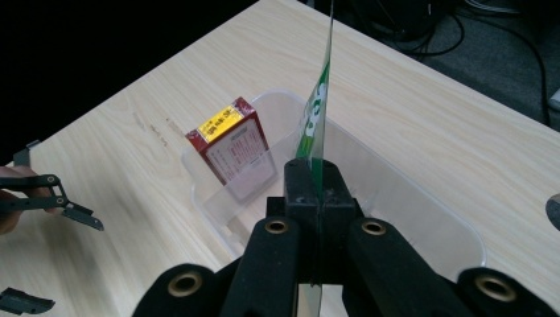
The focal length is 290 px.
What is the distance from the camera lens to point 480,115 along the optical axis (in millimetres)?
347

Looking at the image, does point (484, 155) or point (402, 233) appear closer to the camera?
point (402, 233)

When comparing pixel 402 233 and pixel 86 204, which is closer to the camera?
pixel 402 233

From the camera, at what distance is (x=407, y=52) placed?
1333mm

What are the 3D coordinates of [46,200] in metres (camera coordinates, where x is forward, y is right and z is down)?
(0.270, -0.221, 0.039)

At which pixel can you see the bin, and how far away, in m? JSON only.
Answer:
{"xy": [408, 198], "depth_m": 0.234}

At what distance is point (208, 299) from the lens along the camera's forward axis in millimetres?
51

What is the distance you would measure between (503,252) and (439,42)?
1.342 m

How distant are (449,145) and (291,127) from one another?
7.33 inches

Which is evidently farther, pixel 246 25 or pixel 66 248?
pixel 246 25

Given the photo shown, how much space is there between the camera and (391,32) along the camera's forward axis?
54.91 inches

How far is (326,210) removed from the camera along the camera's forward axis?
2.97 inches

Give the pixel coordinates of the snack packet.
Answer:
(318, 99)

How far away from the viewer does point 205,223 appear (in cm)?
33.0

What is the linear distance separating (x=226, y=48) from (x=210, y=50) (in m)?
0.028

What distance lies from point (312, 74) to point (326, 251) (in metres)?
0.377

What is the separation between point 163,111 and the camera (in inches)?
17.00

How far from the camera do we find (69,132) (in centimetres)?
44.0

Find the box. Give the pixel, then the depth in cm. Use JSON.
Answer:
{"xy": [231, 141], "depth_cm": 24.7}

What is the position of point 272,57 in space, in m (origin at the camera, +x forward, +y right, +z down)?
(0.454, -0.011, -0.160)
